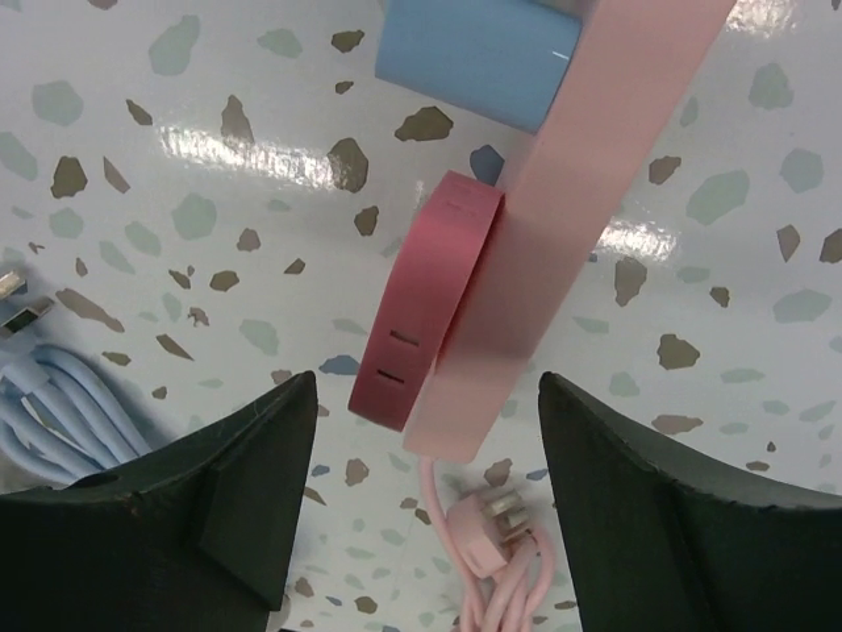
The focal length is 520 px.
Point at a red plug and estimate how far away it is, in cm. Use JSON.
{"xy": [421, 303], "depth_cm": 12.3}
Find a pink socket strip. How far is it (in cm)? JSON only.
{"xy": [579, 198], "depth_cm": 13.4}
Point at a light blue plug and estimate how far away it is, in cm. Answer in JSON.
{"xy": [480, 46], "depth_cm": 11.7}
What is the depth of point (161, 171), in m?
0.191
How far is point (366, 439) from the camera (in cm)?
25.1
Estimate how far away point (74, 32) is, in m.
0.169
